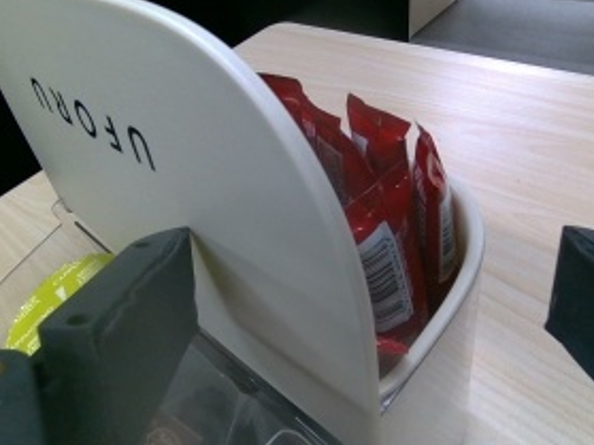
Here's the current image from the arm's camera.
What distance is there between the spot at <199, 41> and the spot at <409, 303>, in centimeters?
Around 9.0 centimeters.
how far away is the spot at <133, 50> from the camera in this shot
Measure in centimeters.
I'd say 8.2 centimeters.
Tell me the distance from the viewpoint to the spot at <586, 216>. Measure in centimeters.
The camera is 27.6 centimeters from the spot at <586, 216>.
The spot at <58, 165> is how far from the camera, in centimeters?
Depth: 15.7 centimeters.
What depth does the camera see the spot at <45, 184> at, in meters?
The spot at <45, 184> sits about 0.468 meters away.
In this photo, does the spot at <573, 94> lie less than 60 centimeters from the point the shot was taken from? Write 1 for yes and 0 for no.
1
